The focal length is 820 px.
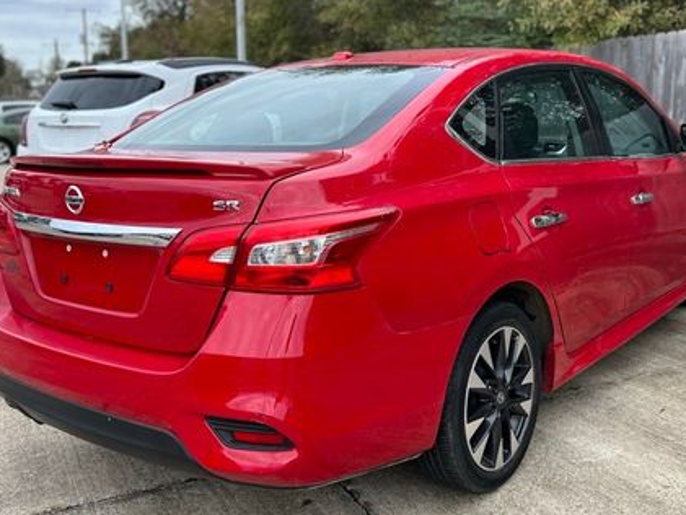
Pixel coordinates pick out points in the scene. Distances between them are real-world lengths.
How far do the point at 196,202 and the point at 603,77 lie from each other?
249 cm

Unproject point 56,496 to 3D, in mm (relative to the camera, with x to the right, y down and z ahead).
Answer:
(-1085, 905, 3175)

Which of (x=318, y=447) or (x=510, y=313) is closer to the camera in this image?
(x=318, y=447)

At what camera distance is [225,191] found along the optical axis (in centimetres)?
242

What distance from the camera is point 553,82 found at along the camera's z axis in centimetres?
364

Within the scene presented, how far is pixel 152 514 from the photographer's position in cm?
302

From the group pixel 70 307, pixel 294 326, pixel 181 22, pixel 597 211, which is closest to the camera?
pixel 294 326

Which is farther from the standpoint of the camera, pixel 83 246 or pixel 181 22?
pixel 181 22

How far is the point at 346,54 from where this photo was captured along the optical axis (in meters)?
3.90

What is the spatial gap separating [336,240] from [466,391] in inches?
32.5

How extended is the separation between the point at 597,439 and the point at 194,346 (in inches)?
75.4

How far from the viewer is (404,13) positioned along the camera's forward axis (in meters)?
15.8

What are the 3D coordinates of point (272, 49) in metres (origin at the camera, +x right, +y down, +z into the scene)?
(-1.82, -5.43, 21.59)

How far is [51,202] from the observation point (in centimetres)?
281

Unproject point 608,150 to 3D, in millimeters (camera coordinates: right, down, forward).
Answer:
(1241, -499, 3795)

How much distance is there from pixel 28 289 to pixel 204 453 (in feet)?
3.32

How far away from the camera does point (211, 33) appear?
27253mm

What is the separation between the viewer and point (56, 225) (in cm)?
278

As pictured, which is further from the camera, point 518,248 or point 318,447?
point 518,248

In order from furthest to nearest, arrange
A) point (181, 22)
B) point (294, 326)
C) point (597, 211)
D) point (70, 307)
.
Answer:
point (181, 22) → point (597, 211) → point (70, 307) → point (294, 326)

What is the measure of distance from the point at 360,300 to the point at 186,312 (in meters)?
0.51

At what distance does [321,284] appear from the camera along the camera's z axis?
233 centimetres

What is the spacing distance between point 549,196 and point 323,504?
57.4 inches
